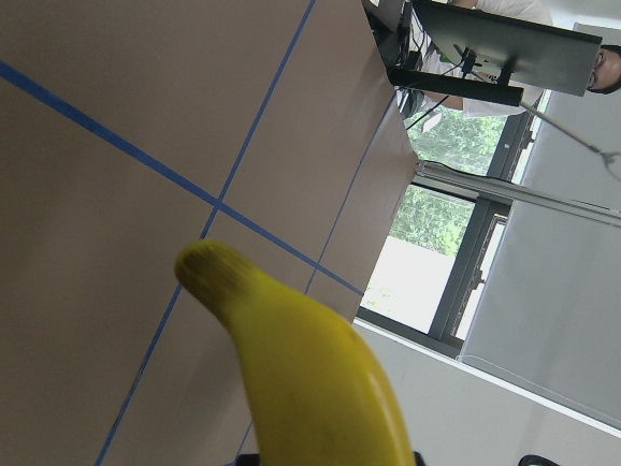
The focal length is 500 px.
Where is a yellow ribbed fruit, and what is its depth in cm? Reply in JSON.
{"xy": [322, 404], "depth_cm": 11.5}
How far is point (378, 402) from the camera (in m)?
0.12
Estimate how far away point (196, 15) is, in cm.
49.7
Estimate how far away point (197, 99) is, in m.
0.54
